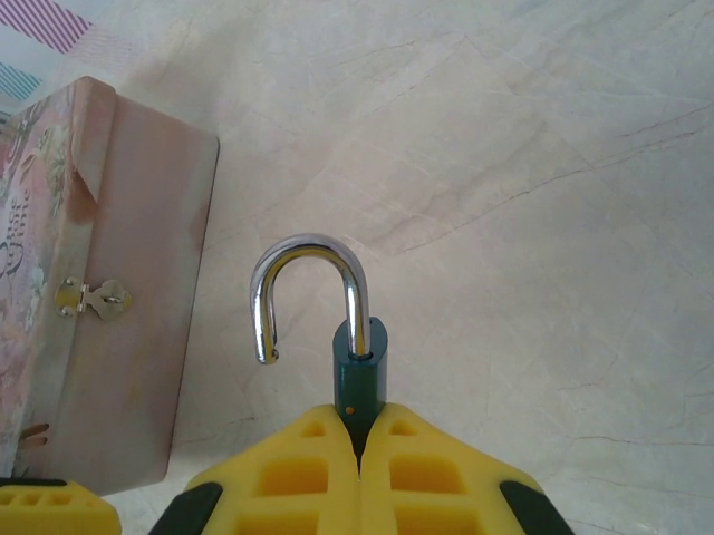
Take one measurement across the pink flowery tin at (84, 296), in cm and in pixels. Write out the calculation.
Actual size ~ 20.8 cm
Edge pixels: (55, 476), (117, 95)
Size in the image = sqrt((117 - 55)**2 + (476 - 95)**2) = 386 px
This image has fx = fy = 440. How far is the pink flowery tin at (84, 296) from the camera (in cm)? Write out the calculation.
Depth = focal length * actual size / size in the image = 440 * 20.8 / 386 = 23.7 cm
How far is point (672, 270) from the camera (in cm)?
13.3
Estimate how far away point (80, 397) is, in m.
0.232
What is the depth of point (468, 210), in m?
0.178
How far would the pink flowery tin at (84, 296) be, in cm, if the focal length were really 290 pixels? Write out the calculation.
Depth = focal length * actual size / size in the image = 290 * 20.8 / 386 = 15.6 cm
